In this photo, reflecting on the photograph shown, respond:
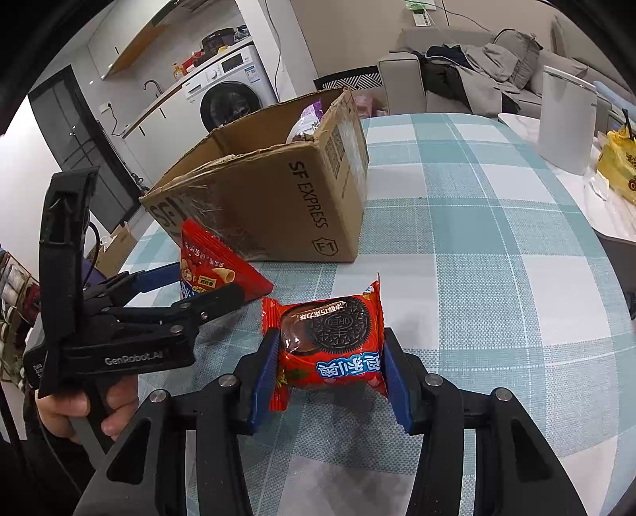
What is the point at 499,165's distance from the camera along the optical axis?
0.748ft

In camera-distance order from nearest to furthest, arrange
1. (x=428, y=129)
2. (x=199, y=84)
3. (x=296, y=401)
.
(x=296, y=401) → (x=428, y=129) → (x=199, y=84)

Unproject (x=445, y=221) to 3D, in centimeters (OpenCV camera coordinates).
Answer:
(10.3, -4.7, 19.7)

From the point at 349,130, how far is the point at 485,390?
0.221 m

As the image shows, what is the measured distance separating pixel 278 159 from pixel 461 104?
1362mm

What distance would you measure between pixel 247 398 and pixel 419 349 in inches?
4.30

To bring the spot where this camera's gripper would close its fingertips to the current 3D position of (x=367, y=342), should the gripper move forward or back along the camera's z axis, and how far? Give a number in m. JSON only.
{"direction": "back", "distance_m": 0.023}

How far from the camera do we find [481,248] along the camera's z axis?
0.557 ft

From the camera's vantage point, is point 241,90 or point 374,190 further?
point 241,90

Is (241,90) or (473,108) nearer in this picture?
(473,108)

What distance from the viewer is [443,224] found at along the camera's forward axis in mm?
195

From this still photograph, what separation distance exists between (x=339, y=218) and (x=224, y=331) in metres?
0.131

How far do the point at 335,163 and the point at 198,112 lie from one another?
202.6 centimetres

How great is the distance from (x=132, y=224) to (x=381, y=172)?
2825mm

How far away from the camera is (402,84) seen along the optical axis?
960 mm

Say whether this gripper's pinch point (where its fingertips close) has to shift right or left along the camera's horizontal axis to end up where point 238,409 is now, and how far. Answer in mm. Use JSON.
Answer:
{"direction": "left", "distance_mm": 30}

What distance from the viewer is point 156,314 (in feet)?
0.334

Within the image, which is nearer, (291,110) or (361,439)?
(361,439)

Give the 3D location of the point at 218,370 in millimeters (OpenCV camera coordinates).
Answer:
(-87, 76, 167)

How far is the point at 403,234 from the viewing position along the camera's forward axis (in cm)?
20.1

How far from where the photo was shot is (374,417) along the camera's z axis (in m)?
0.122

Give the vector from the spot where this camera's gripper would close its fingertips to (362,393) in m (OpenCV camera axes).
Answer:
(0.019, 0.035, 0.003)

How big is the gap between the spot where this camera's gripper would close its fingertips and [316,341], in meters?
0.022

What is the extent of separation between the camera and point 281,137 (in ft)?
0.880

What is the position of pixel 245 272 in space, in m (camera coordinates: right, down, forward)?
(-0.065, -0.001, 0.184)

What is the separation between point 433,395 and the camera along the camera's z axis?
0.067 m

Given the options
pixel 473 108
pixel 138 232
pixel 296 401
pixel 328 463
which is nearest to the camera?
pixel 328 463
